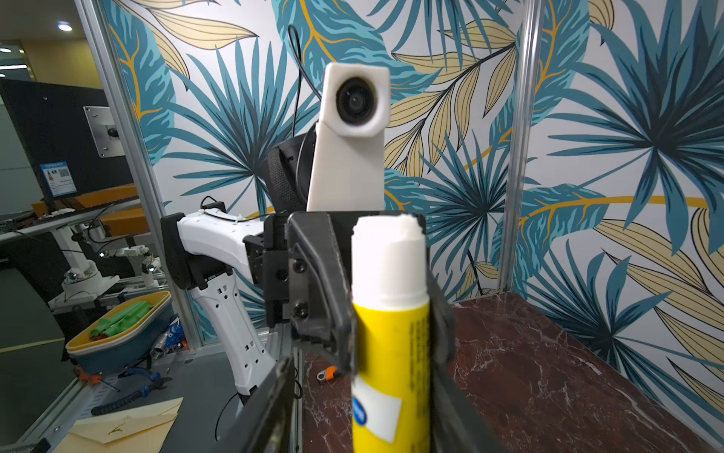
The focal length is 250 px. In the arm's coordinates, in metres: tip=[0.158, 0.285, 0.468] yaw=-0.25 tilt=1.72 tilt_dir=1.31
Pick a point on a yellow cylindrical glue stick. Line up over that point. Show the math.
Yellow cylindrical glue stick: pixel (390, 299)
Going straight down, the gripper lands at: (357, 367)
Offset right in the picture ≈ 0.011 m
Offset up in the picture ≈ -0.015 m, ignoring height (the point only appears above the landing spot because of the viewpoint)
Picture right, in the arm's axes = (cos(yaw), sin(yaw)) = (cos(-0.25), sin(-0.25)) = (0.969, -0.247)
Picture up, in the arm's axes = (-sin(yaw), cos(yaw)) = (0.247, 0.969)
Move = offset right × picture right + offset up × picture up = 0.011 × (0.969, -0.247) + (-0.015) × (0.247, 0.969) = (0.007, -0.017) m
Target = tip + move = (0.158, 0.285) + (0.007, -0.017) = (0.165, 0.268) m
Length of the move = √(0.007² + (-0.017)²) = 0.018 m
Already lined up (within 0.02 m)? 0.018 < 0.02, so yes
